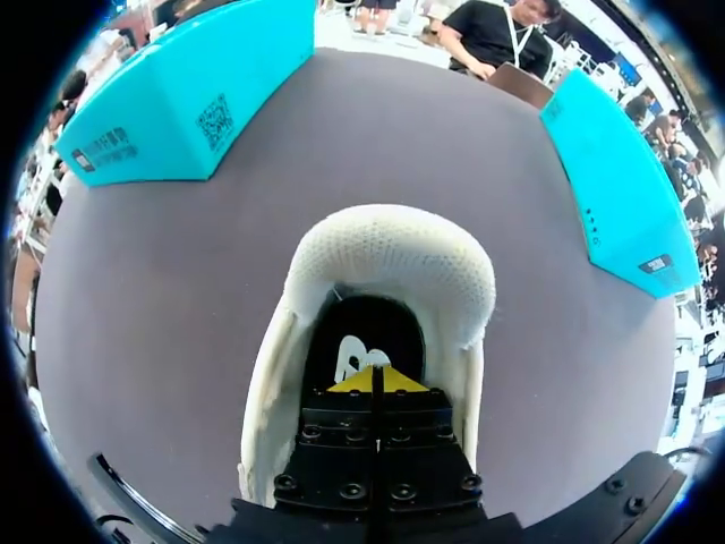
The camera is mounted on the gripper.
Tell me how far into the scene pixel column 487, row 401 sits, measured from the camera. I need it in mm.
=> 148 millimeters.
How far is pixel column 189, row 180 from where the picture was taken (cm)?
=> 16 centimeters.
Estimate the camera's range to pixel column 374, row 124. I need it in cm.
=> 20 centimeters.
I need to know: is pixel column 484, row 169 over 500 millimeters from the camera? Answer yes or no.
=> No.
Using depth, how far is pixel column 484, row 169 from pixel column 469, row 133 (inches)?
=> 2 inches.
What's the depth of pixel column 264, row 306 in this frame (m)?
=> 0.15 meters.
